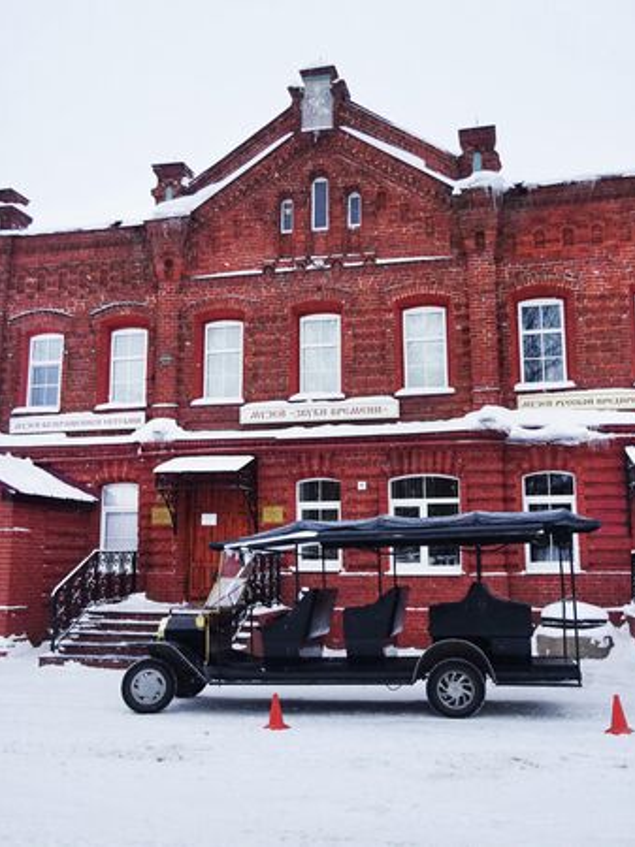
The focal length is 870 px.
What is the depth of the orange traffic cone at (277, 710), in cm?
954.7
